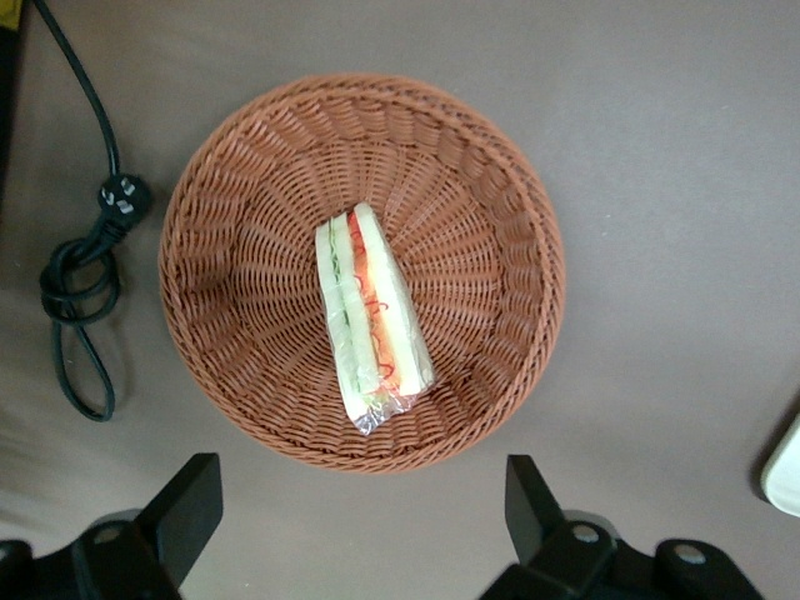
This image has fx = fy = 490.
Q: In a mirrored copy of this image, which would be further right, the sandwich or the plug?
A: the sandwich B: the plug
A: B
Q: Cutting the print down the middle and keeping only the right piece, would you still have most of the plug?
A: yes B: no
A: B
